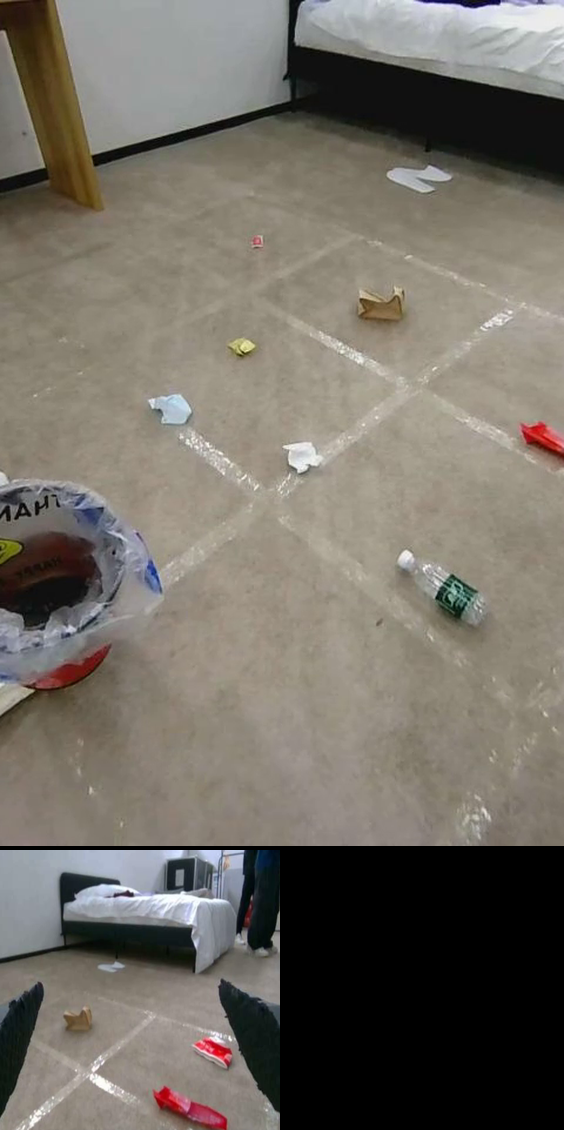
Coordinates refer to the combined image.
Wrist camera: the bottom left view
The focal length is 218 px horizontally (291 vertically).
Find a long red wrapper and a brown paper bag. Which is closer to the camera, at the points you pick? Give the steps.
Long red wrapper: at (189, 1109), depth ≈ 68.4 cm
Brown paper bag: at (78, 1019), depth ≈ 117.1 cm
Comparison: 68.4 < 117.1
Answer: long red wrapper
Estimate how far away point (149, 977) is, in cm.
200.8
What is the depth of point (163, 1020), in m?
1.278
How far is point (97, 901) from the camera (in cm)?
279.4
